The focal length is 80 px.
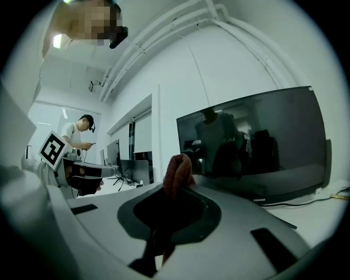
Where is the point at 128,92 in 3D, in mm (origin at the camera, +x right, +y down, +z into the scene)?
(-922, -1005, 1452)

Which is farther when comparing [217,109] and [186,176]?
[217,109]

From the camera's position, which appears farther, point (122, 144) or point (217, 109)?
point (122, 144)

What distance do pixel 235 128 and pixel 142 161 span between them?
734 mm

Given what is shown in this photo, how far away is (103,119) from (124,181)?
7.649ft

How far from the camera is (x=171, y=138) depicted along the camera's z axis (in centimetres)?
70.2

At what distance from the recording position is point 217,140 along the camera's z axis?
273 mm

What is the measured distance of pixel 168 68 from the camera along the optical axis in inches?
32.62

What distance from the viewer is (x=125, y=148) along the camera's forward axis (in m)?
1.504

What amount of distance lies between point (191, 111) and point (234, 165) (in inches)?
19.45

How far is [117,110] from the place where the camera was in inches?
67.66

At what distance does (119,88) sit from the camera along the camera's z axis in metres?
2.015

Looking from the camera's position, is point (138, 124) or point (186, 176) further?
point (138, 124)

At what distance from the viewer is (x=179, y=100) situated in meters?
0.688

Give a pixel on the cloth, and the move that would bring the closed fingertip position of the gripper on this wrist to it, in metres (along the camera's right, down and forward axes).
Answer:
(178, 171), offset (0.014, -0.018, -0.013)

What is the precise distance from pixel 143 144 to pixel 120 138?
0.912 m

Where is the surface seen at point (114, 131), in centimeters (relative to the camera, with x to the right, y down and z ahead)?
(-161.9, -27.9, 197.6)

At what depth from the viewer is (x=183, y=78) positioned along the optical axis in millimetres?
685

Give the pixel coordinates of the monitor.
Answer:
(257, 141)
